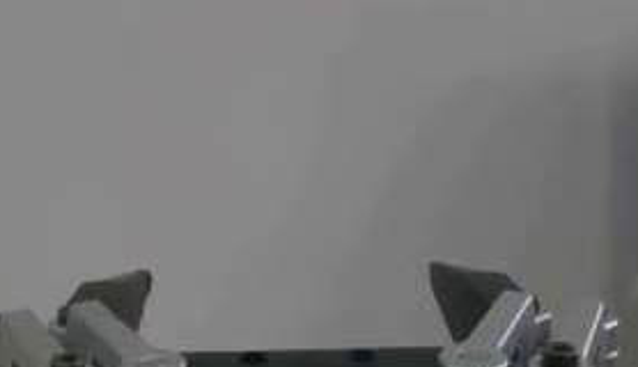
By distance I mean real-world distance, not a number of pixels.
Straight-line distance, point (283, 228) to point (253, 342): 3.3 inches.
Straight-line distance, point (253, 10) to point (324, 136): 4.3 inches.
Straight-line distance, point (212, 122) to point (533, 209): 10.6 inches.
